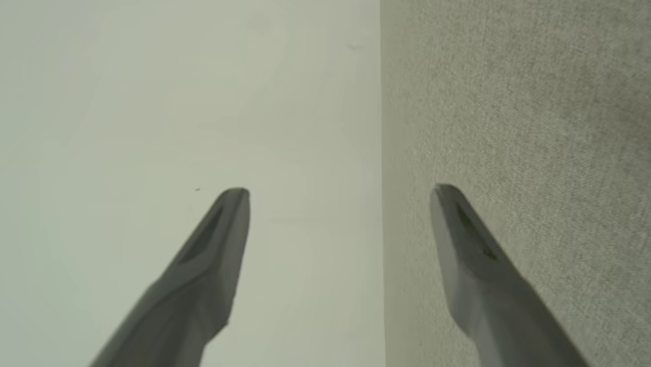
**Question:** In terms of distance from the camera, by what margin does the surface at [97, 100] exceed the surface at [516, 244]? Answer in centimeters.
**Answer:** The surface at [97, 100] is 42.1 centimetres farther back.

**Question:** Distance of the surface at [533, 86] from the lens? Answer in centimeters.
**Answer:** 17.4 centimetres.

**Question:** What is the distance between the camera and the surface at [283, 231]? Answer in centimeters.
**Answer:** I'd say 77.5 centimetres.

**Question:** For this image, determine the depth of the surface at [545, 169]. Answer in centimeters.
**Answer:** Roughly 17.3 centimetres.

